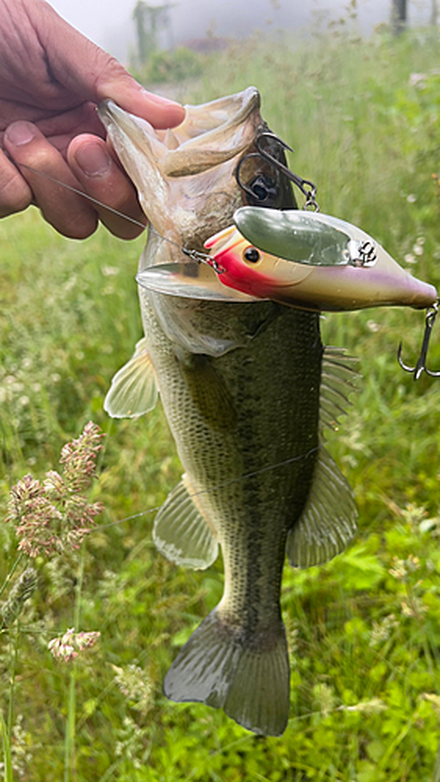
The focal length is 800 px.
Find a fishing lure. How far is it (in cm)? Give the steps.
Position in the image: (295, 266)
Opposite edges: (144, 269), (436, 291)
Apparent size = sqrt((436 - 144)^2 + (291 - 269)^2) = 293 px
Physical size: about 12.0 cm
Distance from the camera = focal length * physical size / apparent size = 800 * 12.0 / 293 = 32.8 cm
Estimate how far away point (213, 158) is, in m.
0.443
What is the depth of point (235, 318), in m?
0.443
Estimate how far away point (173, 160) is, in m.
0.445
